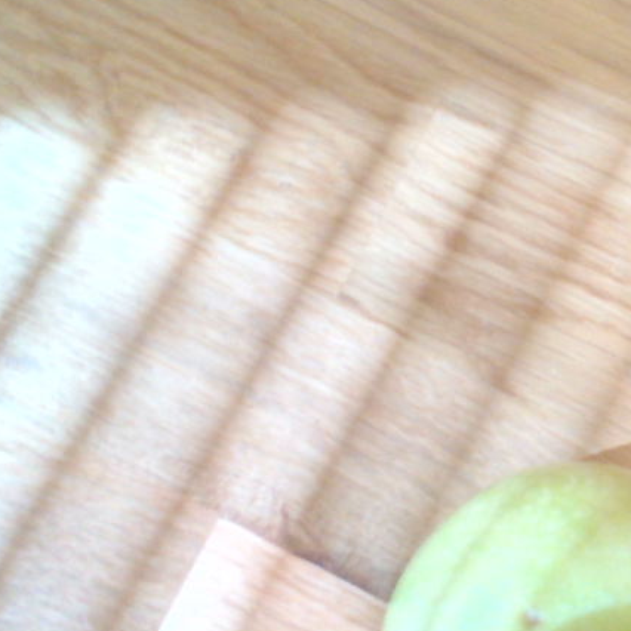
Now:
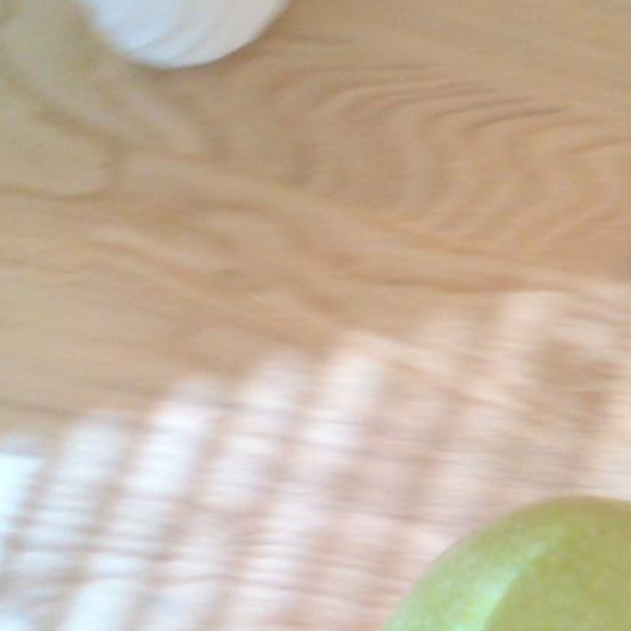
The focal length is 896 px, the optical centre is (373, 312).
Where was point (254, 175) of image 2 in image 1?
out of view
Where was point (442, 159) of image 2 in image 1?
out of view
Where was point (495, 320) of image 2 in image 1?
out of view
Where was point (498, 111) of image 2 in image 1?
out of view
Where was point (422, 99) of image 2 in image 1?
out of view
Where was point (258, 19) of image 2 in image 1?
out of view
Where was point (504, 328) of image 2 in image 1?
out of view
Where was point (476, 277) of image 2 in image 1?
out of view
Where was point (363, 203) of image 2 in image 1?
out of view
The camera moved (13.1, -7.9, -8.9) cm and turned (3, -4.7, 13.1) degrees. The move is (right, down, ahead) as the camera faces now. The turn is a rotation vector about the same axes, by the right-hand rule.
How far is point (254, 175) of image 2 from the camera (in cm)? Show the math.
Same point in image 1: out of view, so can't triangulate
Depth by eye ≈ 29.3 cm
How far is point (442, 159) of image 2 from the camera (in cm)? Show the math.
Same point in image 1: out of view, so can't triangulate
Depth by eye ≈ 29.6 cm
